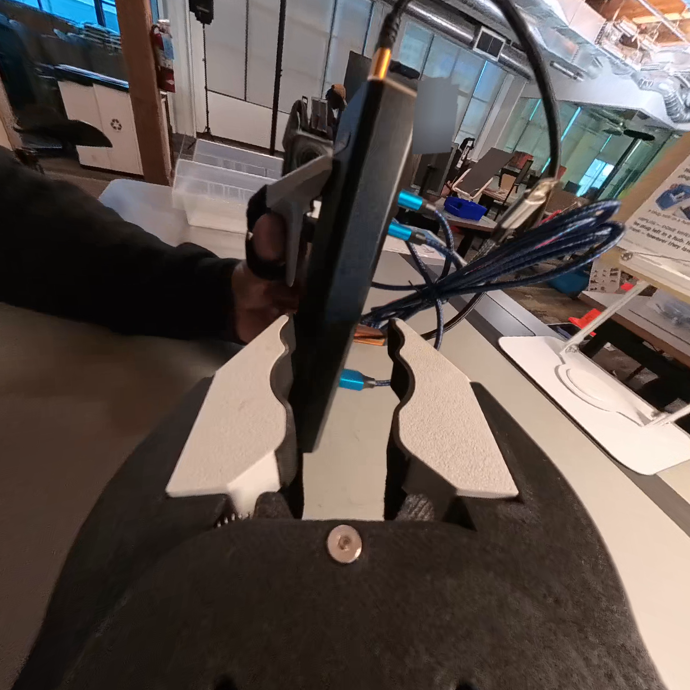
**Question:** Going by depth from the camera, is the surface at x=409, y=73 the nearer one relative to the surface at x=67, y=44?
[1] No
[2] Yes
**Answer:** 1

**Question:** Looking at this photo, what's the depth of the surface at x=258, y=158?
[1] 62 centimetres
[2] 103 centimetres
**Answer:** 1

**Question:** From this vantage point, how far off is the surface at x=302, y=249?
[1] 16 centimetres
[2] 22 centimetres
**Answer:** 2

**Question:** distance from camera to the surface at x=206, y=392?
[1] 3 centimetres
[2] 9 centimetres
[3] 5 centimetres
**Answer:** 2

